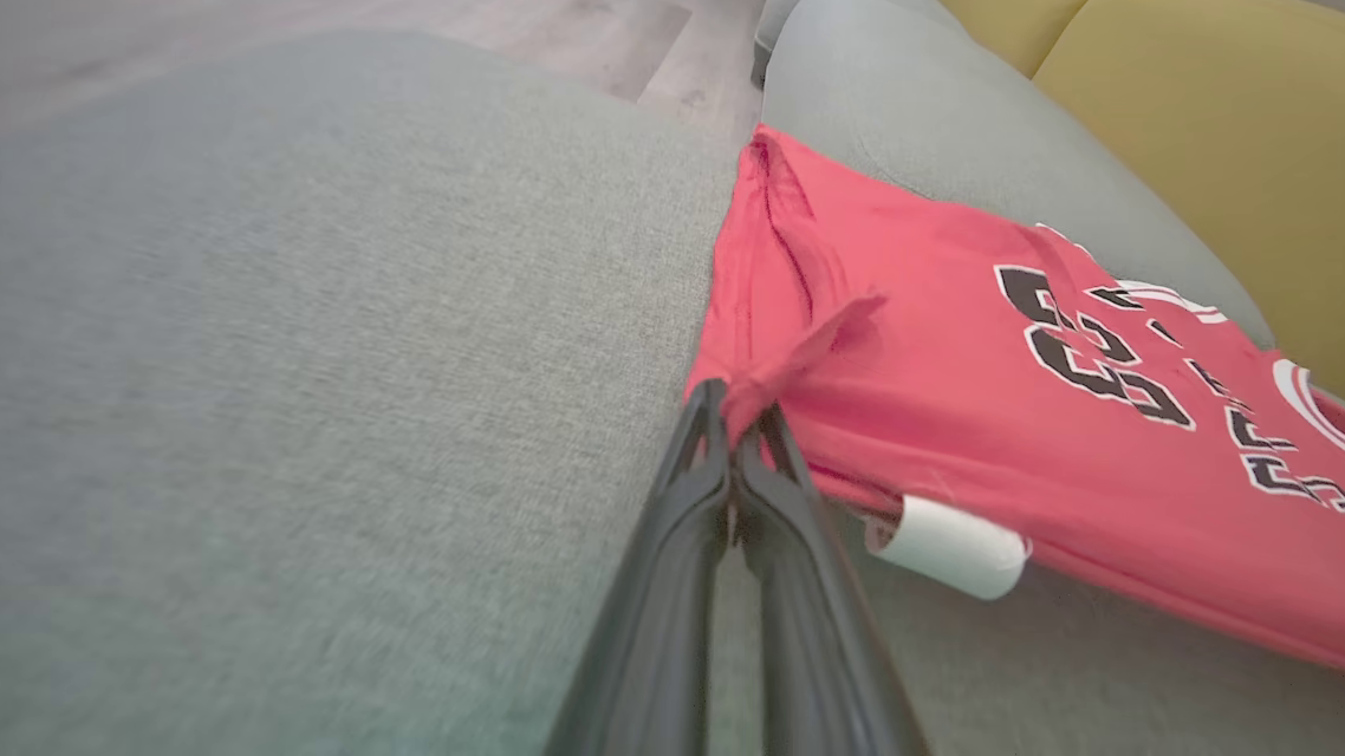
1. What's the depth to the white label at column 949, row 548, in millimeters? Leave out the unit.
112
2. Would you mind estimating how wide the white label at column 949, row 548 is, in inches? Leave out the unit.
0.6
